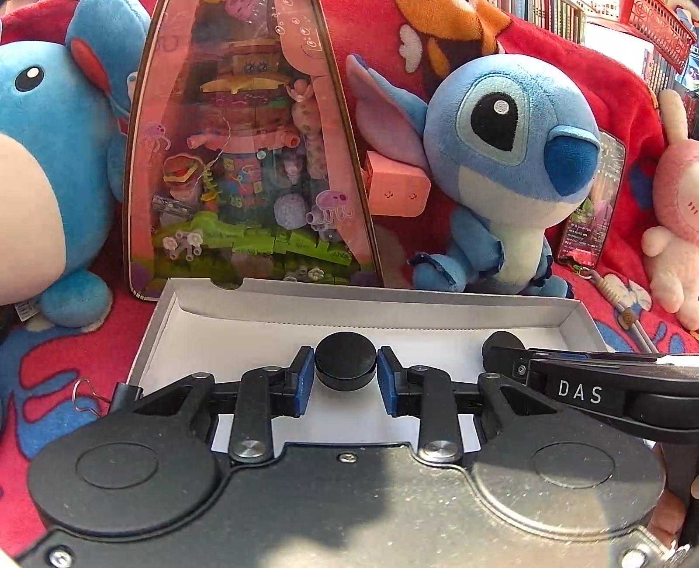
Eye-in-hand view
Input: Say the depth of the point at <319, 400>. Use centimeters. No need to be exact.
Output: Approx. 17cm
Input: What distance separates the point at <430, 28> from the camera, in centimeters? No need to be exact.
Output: Approx. 19cm
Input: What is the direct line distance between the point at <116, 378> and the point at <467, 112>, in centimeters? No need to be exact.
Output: Approx. 26cm
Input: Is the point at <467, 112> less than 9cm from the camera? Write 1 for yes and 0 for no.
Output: 0
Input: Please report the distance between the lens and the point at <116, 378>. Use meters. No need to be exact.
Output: Approx. 0.15m
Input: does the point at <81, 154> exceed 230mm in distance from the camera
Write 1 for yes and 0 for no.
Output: 0
